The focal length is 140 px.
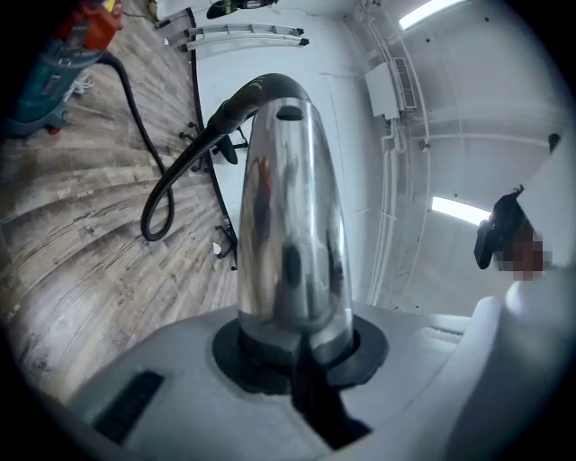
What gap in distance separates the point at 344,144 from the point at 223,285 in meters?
2.694

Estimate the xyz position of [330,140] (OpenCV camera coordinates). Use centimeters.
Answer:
(65.3, -138.9, 189.4)

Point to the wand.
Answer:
(289, 216)

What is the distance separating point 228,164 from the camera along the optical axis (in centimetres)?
179.6

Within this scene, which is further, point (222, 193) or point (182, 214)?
point (222, 193)

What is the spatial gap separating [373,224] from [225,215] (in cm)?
283.1

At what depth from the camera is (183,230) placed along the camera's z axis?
95.8 cm

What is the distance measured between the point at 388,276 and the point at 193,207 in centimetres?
385.2

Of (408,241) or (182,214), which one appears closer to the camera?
(182,214)

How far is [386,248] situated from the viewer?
236.6 cm

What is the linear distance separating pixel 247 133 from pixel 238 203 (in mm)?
1031

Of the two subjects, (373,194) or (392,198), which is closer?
(392,198)

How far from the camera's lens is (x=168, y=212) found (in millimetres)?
808

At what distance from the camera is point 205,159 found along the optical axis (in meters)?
1.546

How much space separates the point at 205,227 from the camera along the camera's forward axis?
1363 mm

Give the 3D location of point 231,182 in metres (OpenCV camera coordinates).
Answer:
(-0.867, -0.698, 1.908)

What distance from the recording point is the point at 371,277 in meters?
3.253

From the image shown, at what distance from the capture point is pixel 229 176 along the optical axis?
186.8 centimetres
